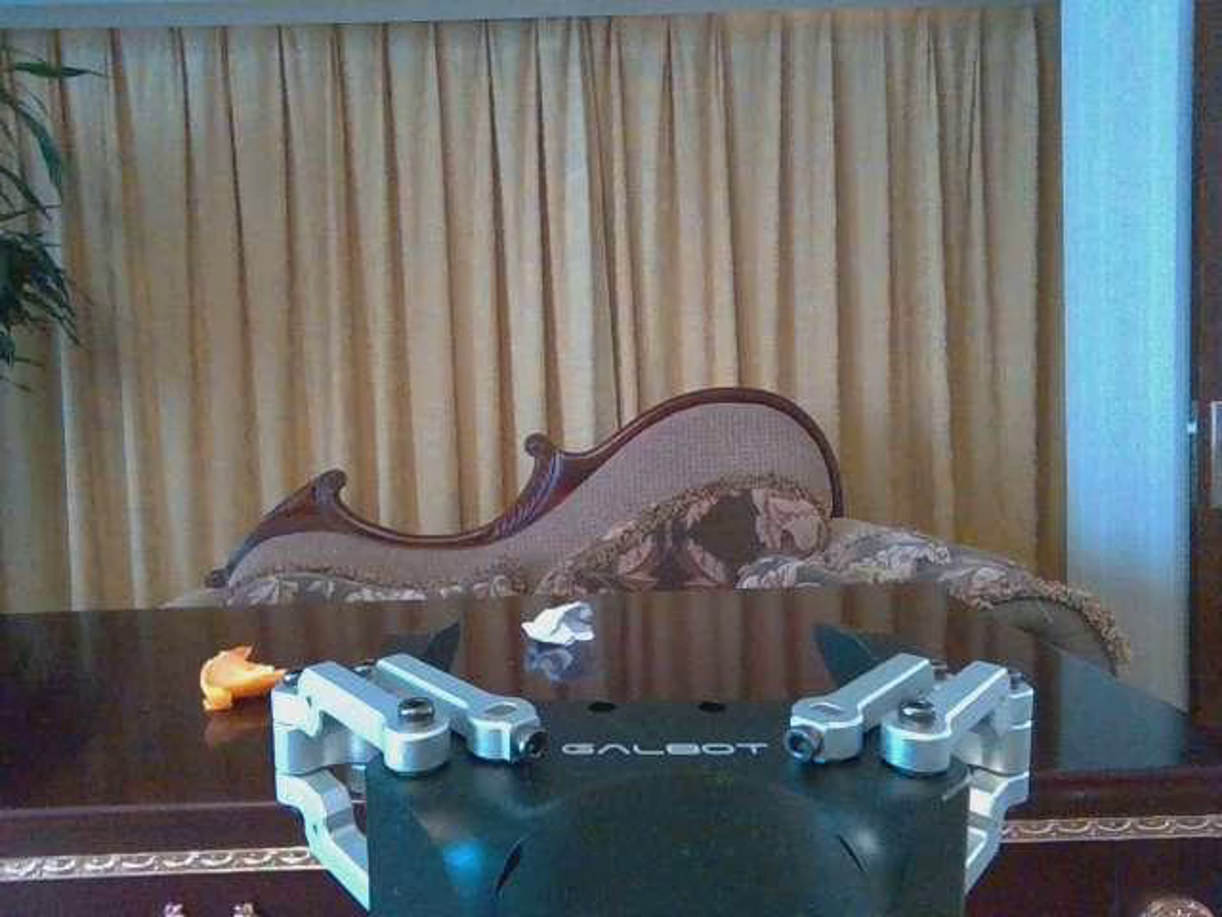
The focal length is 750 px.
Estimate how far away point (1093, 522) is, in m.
2.04
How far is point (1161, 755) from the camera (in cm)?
42.2
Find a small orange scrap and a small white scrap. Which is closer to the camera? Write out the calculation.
Small orange scrap: pixel (231, 677), depth ≈ 54.0 cm
Small white scrap: pixel (562, 625), depth ≈ 64.8 cm
Depths: 54.0 < 64.8
Answer: small orange scrap
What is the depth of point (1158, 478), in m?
1.78
